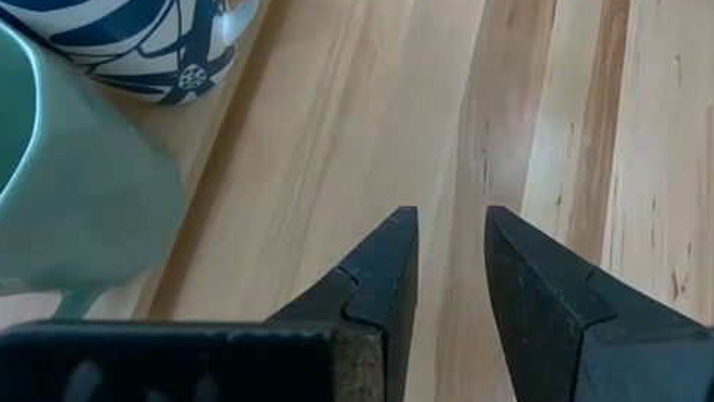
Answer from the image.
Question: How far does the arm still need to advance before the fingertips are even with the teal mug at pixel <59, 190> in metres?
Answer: 0.033 m

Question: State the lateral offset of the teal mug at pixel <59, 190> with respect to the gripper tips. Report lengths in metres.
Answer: 0.117 m to the left

